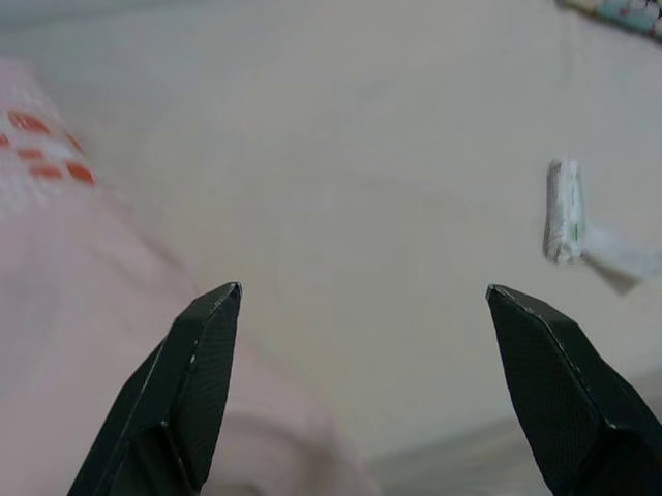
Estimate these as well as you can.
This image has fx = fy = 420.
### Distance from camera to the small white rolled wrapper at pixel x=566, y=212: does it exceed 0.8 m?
no

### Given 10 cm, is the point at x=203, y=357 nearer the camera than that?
yes

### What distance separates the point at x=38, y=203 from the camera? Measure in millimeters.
295 mm

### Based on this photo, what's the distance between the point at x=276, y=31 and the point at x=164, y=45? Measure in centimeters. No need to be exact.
21 cm

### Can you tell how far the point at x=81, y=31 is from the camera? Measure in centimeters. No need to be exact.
82 cm

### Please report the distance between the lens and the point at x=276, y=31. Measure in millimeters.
774 mm

